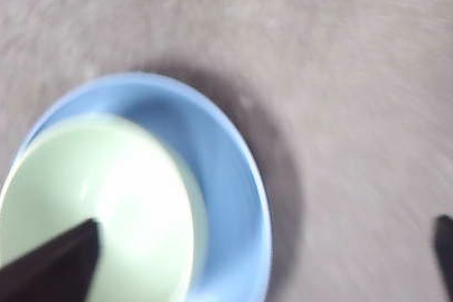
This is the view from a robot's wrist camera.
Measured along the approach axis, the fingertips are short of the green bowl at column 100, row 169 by 0.19 m.
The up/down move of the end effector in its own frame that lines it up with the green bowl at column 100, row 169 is 0.08 m down.
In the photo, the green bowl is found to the left of the gripper.
